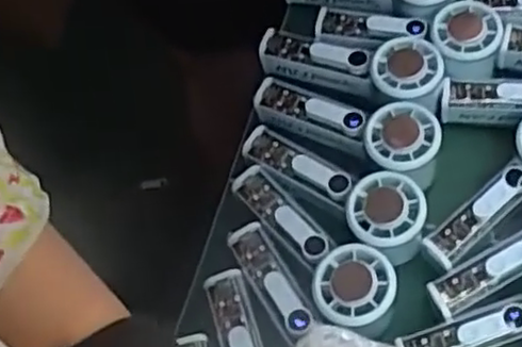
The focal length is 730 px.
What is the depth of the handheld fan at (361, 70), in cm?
60.0
